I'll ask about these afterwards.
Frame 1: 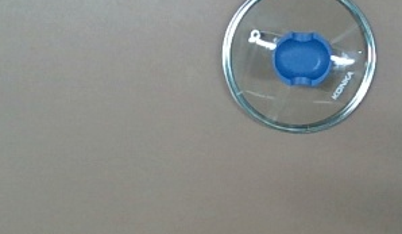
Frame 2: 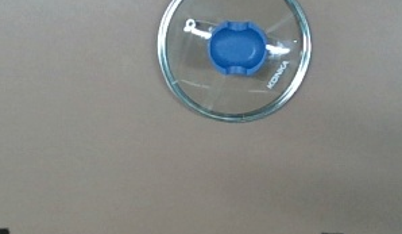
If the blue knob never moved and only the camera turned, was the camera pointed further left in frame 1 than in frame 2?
Yes.
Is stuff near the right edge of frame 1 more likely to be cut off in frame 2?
No.
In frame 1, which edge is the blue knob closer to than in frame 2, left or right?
Right.
